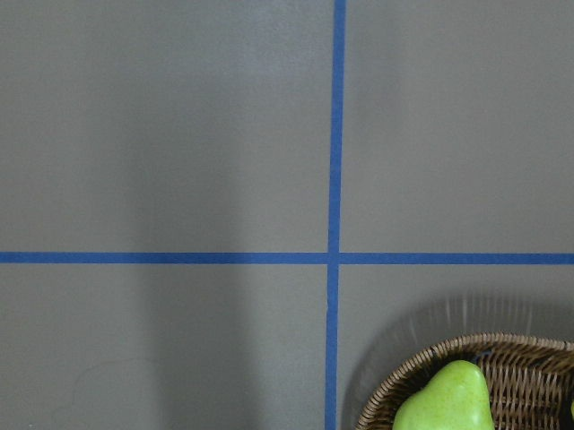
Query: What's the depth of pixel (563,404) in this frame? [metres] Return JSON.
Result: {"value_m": 0.360}
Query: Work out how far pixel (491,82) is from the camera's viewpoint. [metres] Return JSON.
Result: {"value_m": 0.354}
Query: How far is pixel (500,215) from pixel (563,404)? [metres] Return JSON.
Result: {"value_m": 0.176}
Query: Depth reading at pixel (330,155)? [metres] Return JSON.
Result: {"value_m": 0.359}
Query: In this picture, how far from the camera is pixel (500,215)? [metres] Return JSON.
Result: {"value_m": 0.360}
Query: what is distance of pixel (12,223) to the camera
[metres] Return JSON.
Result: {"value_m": 0.363}
